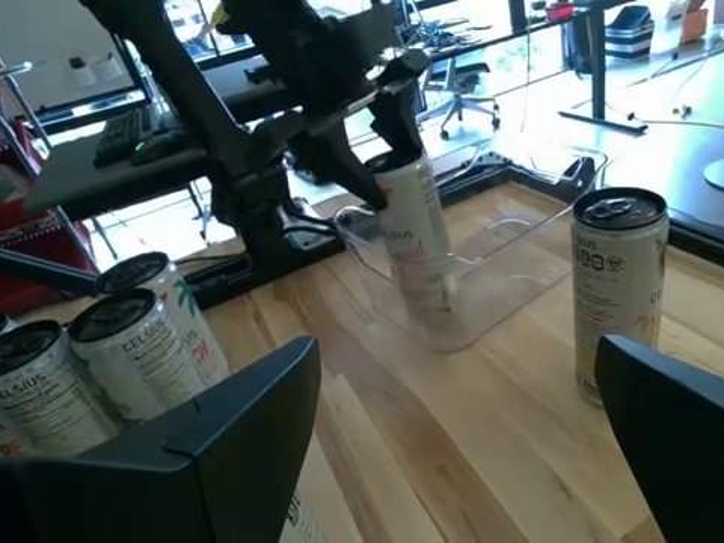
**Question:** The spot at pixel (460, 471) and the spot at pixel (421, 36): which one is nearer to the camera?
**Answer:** The spot at pixel (460, 471).

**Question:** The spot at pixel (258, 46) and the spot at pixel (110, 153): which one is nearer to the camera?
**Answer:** The spot at pixel (258, 46).

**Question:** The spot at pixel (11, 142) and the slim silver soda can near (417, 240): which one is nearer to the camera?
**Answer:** The slim silver soda can near (417, 240).

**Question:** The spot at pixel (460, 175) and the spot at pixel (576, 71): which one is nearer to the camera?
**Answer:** The spot at pixel (460, 175).

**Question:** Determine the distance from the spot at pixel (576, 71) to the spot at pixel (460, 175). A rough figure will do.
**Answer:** ~3.41 m.

